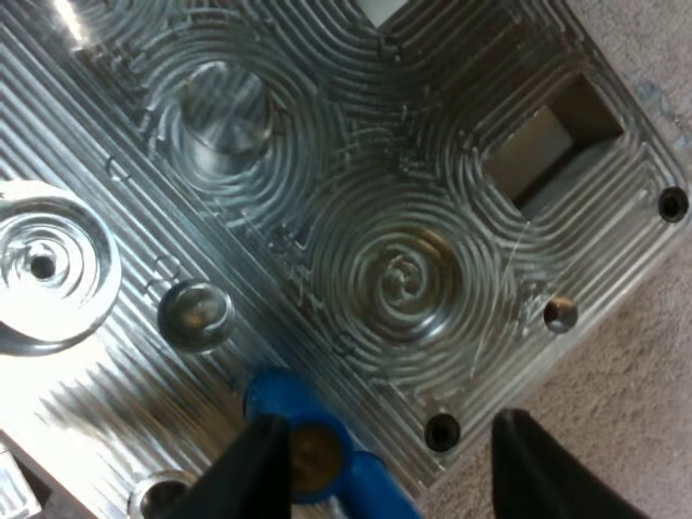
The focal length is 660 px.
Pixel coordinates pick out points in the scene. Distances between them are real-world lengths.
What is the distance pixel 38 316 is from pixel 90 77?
57 millimetres

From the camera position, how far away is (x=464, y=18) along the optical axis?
0.175m

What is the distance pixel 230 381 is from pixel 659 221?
130 mm

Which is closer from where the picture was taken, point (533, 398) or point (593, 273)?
point (593, 273)

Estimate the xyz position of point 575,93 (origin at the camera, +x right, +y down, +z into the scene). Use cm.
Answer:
(6.2, -5.0, 18.7)

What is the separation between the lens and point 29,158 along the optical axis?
0.153m

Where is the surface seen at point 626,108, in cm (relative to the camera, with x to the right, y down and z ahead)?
(7.7, -4.6, 18.9)

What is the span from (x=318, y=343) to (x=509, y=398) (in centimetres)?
5.7

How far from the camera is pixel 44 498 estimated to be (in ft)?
0.622

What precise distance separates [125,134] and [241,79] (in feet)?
0.161

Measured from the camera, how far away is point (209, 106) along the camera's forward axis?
0.120m

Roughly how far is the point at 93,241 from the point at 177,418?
4.8 cm

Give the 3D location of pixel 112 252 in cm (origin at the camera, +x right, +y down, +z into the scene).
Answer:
(-5.8, -0.4, 15.8)

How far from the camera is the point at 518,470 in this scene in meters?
0.095

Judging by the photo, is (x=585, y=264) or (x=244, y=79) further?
(x=585, y=264)

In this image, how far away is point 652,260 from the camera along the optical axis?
19.3 centimetres

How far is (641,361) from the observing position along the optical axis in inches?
10.22

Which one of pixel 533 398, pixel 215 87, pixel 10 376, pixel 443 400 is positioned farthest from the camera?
pixel 533 398

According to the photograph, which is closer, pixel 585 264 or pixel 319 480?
pixel 319 480

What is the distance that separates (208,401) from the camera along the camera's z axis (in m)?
0.165

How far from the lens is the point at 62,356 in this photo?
157 millimetres

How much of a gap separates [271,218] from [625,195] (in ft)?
0.333

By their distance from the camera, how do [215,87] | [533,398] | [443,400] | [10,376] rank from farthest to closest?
[533,398] → [443,400] → [10,376] → [215,87]
